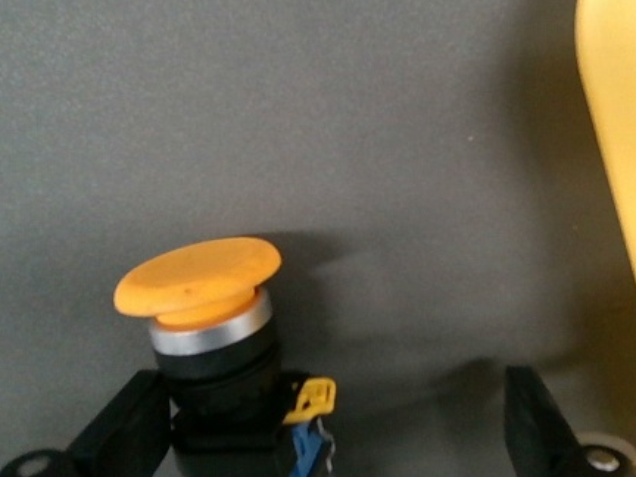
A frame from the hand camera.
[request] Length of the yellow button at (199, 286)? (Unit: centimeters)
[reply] 3.8 centimeters
